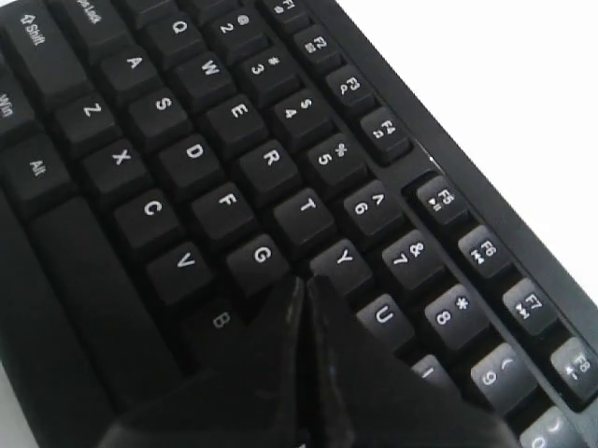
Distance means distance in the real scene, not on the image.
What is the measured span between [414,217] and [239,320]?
60mm

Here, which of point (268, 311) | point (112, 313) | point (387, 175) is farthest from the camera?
point (387, 175)

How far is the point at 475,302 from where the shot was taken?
12.8 centimetres

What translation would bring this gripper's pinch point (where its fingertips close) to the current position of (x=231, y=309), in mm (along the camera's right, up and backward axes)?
(-20, 6, -3)

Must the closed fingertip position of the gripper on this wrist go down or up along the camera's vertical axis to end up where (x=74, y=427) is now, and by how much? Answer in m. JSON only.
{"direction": "down", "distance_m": 0.021}

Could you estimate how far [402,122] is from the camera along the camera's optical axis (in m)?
0.150

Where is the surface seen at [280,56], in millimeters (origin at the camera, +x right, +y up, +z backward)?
(-6, 49, -152)

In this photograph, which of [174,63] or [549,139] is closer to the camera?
[174,63]

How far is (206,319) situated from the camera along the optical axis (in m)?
0.122

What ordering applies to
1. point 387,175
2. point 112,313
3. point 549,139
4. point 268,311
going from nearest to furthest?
point 268,311 → point 112,313 → point 387,175 → point 549,139

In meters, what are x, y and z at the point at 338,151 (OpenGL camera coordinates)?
(0.012, 0.017, -0.142)

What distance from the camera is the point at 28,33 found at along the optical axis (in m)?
0.149

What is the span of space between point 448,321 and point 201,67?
0.107 meters

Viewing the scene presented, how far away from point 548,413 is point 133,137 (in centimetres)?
13.8

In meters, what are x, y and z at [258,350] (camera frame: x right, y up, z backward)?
(-0.007, -0.025, -0.079)

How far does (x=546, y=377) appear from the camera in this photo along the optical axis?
0.409ft

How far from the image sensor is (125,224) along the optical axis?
0.129 m

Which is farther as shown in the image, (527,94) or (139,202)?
(527,94)

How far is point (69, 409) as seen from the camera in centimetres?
11.6

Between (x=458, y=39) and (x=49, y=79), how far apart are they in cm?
15.4

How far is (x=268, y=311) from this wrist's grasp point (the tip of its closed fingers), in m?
0.029

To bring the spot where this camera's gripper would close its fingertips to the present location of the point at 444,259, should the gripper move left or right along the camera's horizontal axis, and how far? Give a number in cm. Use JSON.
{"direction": "right", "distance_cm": 4.1}

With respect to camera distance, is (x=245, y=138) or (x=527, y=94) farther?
(x=527, y=94)

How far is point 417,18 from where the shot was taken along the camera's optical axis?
0.635 feet

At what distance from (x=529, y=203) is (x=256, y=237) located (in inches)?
4.10

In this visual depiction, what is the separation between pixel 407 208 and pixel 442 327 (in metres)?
0.036

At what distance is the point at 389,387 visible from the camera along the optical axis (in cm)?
6.5
